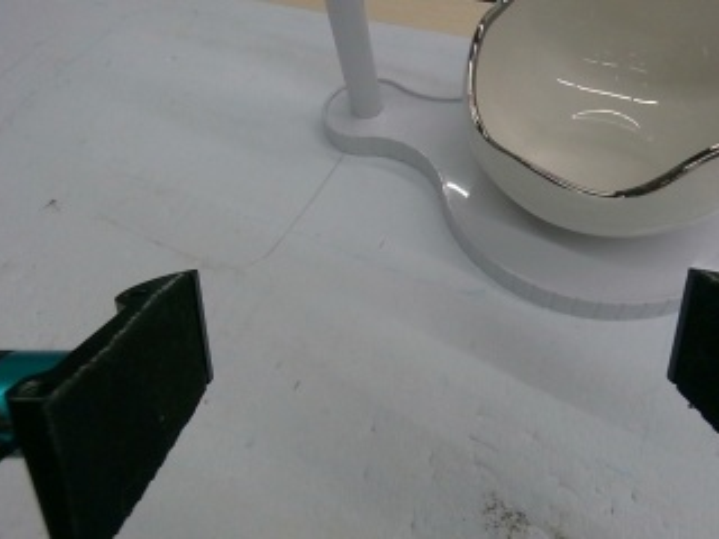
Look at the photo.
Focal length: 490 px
**Question:** In terms of distance to the camera, which is greater: the upright white post @ (353,57) or the surface at (493,353)?
**Answer:** the upright white post @ (353,57)

**Question:** Estimate how far from the lens the surface at (48,95) is.
**Answer:** 40.8 centimetres

**Question:** The surface at (261,490) is how far from the camera?
**Answer:** 21.2 centimetres

**Question:** As seen in the photo, which lies farther from the camera: the surface at (178,387) or the surface at (439,72)?
**Answer:** the surface at (439,72)

